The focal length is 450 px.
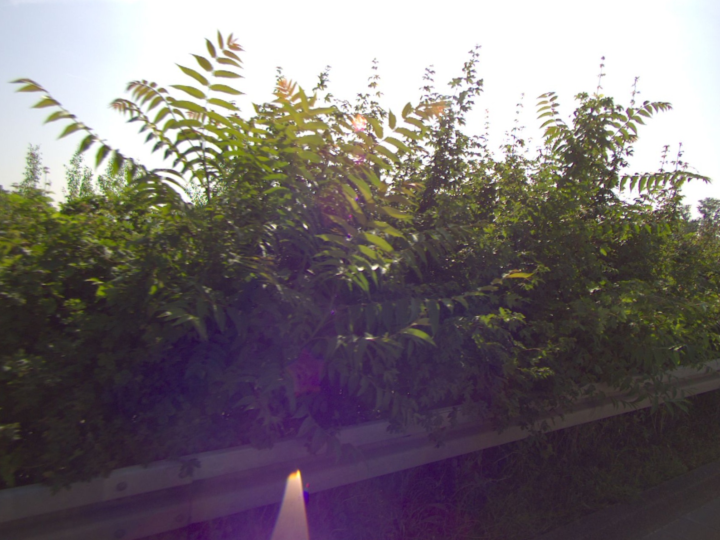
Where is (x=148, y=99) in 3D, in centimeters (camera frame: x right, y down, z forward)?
(-83, -64, 171)

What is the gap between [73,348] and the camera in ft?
5.65

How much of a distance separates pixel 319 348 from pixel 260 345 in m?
0.51

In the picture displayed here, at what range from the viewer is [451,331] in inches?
76.8

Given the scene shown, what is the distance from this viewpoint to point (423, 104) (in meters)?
2.38

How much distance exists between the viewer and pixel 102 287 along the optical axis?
6.45 feet

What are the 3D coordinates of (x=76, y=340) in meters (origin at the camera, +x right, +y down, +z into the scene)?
(-1.12, 0.27, 1.71)

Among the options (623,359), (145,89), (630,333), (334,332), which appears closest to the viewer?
(145,89)

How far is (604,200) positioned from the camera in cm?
404

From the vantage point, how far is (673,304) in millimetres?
3211

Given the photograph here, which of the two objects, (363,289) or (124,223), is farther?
(124,223)

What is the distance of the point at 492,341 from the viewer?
223 centimetres

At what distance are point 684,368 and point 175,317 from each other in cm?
440

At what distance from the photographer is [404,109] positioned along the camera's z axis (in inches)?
94.6

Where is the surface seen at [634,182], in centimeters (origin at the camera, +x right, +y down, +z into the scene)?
(183, -56, 309)

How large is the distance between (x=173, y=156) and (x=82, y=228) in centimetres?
49

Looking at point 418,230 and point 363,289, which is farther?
point 418,230

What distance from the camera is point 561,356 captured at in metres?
2.39

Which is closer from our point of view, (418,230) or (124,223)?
(418,230)

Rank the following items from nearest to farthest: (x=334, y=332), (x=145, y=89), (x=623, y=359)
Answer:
(x=145, y=89)
(x=334, y=332)
(x=623, y=359)

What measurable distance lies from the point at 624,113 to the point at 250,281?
2494 millimetres

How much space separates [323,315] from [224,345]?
0.45 metres

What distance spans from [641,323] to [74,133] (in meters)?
3.10
